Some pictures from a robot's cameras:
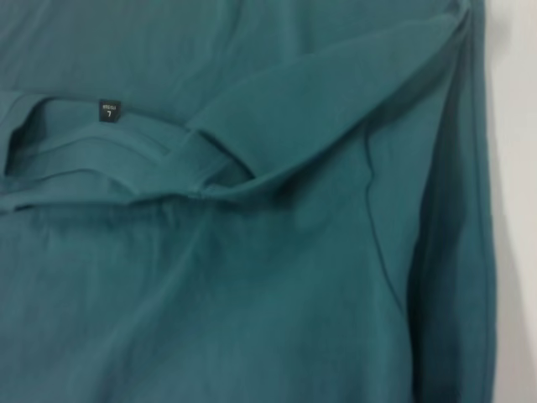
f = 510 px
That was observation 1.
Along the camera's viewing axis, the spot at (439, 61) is 27.2 centimeters out.
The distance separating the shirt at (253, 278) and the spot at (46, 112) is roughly 22.4 centimeters.
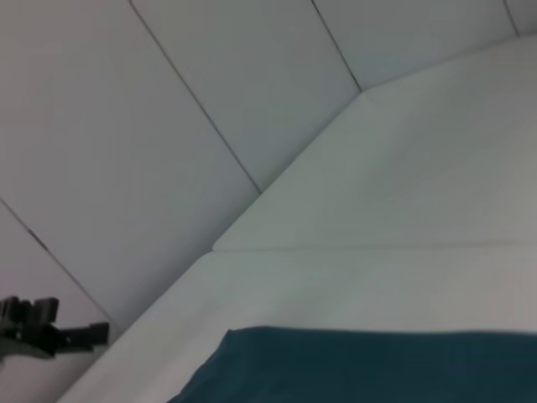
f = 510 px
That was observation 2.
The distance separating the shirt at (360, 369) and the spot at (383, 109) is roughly 71.5 centimeters.
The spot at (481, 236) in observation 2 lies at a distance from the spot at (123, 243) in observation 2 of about 65.0 centimeters.
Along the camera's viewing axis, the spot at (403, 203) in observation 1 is 24.5 centimeters out.
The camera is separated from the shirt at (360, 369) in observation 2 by 45.8 centimeters.
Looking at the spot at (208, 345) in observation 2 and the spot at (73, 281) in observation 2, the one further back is the spot at (73, 281) in observation 2.
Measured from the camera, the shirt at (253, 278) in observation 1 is 25.8 centimeters away.
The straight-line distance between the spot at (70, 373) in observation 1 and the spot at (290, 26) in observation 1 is 24.4 centimeters.
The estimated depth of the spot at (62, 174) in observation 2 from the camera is 89.6 centimeters.
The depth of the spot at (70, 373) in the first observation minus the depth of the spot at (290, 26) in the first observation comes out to -6.6 centimeters.
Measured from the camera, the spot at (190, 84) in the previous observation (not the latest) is 34.2 centimeters away.
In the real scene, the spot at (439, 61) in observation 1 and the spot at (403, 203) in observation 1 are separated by 8.4 centimeters, point to point.
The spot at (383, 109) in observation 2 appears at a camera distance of 106.5 centimeters.
